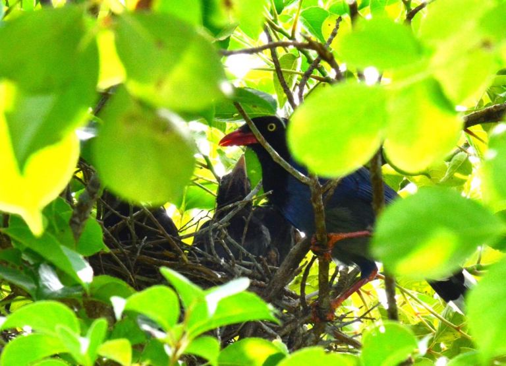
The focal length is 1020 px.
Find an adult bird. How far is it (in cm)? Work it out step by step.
Pixel: (338, 205)
Edge pixels: (237, 130), (456, 302)
Span in the image = sqrt((456 - 237)^2 + (302 - 130)^2) = 278 px
Actual span ≈ 34.7 cm
Distance from the camera = focal length * actual span / span in the image = 1020 * 34.7 / 278 = 127.3 cm
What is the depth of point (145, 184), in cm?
55.4
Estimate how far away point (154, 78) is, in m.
0.546
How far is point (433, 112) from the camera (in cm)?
55.7
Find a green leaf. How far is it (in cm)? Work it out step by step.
Pixel: (143, 152)
Edge pixels: (109, 103), (176, 199)
Span in the image = sqrt((176 - 109)^2 + (199 - 103)^2) = 117 px
Actual span ≈ 6.4 cm
Distance from the camera = focal length * actual span / span in the image = 1020 * 6.4 / 117 = 55.8 cm
